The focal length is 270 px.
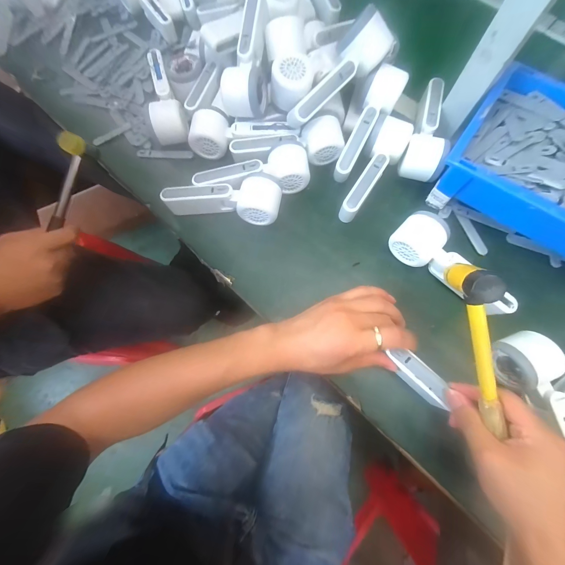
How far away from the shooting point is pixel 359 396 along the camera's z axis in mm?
338

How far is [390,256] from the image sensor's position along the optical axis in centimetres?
38.8

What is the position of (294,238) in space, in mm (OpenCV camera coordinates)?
(18, -66, 395)

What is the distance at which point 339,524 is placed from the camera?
15.33 inches

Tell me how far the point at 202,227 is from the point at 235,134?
5.93 inches

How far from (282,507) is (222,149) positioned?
0.55 meters

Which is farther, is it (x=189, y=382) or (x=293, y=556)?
(x=293, y=556)

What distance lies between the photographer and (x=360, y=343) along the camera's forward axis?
0.26 m

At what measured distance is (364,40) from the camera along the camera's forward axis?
0.34 m

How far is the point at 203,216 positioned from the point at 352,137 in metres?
0.25

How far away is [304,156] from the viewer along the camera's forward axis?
0.39m

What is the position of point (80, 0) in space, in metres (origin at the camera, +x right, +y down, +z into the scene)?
(-0.392, -0.548, 0.516)

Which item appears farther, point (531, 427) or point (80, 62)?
point (80, 62)

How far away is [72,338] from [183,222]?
30.8 cm

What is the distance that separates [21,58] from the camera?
488 mm

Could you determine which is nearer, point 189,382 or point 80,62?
point 189,382

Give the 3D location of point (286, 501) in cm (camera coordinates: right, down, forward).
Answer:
(0.6, 32.5, 39.2)

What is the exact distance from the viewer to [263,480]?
0.42 meters

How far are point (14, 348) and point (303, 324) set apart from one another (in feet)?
1.56

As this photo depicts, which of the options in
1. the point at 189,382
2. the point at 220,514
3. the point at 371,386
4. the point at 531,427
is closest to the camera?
the point at 531,427

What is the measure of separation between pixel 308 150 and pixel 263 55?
159 mm

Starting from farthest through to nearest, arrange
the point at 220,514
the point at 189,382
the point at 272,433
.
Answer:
the point at 272,433
the point at 220,514
the point at 189,382

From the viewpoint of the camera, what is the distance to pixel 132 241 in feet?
3.85
